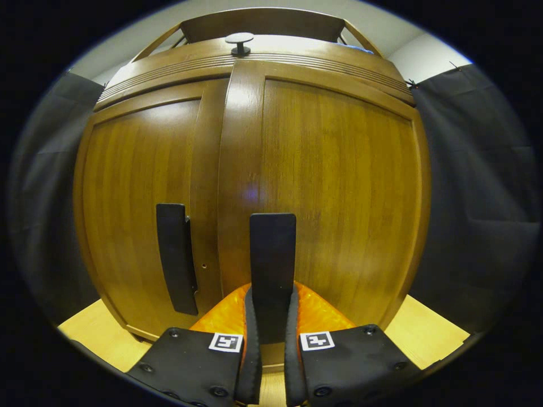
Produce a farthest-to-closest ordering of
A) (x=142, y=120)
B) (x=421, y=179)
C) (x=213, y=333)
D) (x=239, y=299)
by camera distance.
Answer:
(x=421, y=179), (x=142, y=120), (x=239, y=299), (x=213, y=333)

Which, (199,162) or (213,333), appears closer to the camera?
(213,333)

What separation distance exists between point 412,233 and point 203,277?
0.951 ft

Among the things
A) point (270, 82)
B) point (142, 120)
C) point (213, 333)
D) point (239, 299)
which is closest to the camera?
point (213, 333)

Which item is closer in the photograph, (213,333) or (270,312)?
(213,333)

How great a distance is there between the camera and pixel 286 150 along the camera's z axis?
0.15 m

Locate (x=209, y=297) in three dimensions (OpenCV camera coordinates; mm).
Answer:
(-79, 136, 192)

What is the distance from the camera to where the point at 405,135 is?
0.605 feet

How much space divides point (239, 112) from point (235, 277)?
0.544 ft

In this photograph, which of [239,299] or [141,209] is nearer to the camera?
[239,299]

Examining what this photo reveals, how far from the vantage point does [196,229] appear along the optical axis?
18.4 cm

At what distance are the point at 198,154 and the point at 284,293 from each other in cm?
17.3

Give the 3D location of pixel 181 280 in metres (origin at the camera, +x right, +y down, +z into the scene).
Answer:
(-0.094, 0.091, 0.155)

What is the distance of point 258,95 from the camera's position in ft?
0.46

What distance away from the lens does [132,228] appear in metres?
0.18

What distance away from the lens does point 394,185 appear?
0.615ft

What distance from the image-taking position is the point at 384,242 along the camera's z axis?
0.621 feet

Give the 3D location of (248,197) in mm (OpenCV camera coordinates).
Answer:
(-19, -5, 145)

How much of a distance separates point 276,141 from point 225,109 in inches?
2.26

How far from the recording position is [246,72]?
0.14m

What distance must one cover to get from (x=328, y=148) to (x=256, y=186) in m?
0.09

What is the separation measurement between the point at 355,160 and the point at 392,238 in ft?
0.41

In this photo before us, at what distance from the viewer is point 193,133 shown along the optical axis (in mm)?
176
